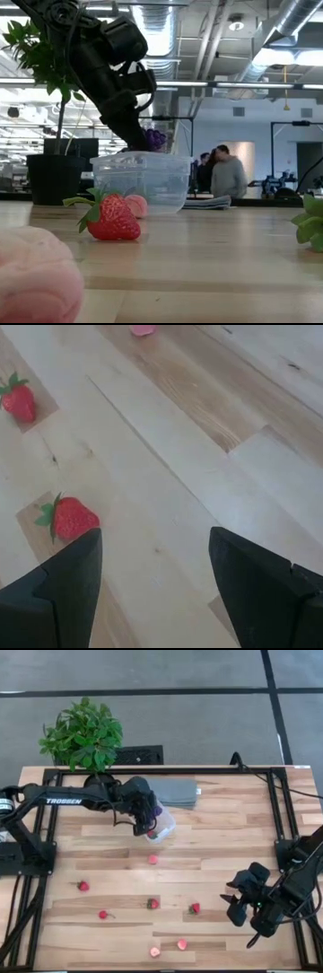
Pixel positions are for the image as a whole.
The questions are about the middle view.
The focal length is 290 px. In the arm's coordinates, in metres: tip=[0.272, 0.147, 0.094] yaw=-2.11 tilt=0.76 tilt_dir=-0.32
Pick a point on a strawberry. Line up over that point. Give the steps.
Strawberry: at (73, 519)
Going straight down, the gripper lands at: (177, 571)
Error right in the image ≈ -0.075 m
Error up in the image ≈ 0.037 m
Image right, in the arm's axes = (cos(yaw), sin(yaw)) = (cos(-2.11), sin(-2.11)) = (-0.513, -0.858)
Image up, in the arm's axes = (-sin(yaw), cos(yaw)) = (0.858, -0.513)
Move = error right × image right + error up × image up = -0.075 × (-0.513, -0.858) + 0.037 × (0.858, -0.513) = (0.070, 0.045) m
New position = tip + move = (0.272, 0.147) + (0.070, 0.045) = (0.342, 0.192) m
Distance to move = √(0.070² + 0.045²) = 0.083 m
Lined up already (within 0.02 m)? 0.083 ≥ 0.02, so no
